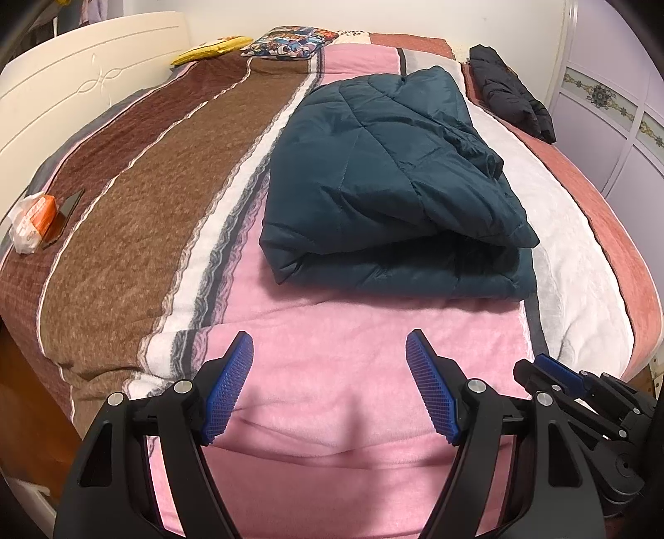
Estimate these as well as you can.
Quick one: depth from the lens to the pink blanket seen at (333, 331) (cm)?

It's roughly 22 cm from the lens.

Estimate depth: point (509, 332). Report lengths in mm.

It's roughly 229 mm from the lens.

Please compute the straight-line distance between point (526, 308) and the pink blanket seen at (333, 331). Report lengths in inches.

I get 9 in.

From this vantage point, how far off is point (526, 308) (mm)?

Somewhere near 244 mm.

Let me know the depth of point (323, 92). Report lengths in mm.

270 mm from the camera.

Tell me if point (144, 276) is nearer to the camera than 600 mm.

Yep

